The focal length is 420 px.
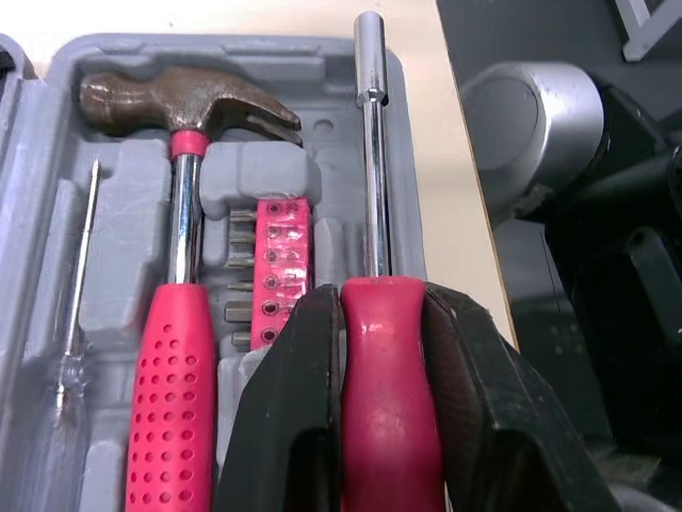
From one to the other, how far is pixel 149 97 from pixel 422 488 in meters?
0.129

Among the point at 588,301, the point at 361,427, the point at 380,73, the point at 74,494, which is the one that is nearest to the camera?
the point at 361,427

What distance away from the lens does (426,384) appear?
0.080 metres

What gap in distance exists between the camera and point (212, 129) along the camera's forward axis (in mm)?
132

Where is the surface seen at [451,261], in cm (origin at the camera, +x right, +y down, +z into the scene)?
(3.5, 0.1, 13.4)

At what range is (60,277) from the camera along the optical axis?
0.108 m

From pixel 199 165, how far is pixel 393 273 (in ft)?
0.216

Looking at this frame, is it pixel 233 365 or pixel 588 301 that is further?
pixel 588 301

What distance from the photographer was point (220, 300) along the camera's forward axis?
0.122 metres

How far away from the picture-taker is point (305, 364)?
0.066 meters

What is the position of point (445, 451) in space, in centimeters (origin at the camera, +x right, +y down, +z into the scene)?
(1.8, 3.3, 7.1)

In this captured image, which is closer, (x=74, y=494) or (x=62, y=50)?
(x=74, y=494)

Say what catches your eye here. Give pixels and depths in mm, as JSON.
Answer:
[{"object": "driver", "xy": [370, 160], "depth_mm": 116}, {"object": "hammer", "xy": [176, 353], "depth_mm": 106}, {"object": "thin screwdriver", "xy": [75, 353], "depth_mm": 106}]

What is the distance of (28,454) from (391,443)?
86mm

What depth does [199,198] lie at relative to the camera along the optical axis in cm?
12.3

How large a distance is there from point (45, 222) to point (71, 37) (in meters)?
0.088

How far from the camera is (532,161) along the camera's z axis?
221mm

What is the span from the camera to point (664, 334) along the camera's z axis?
0.175 meters
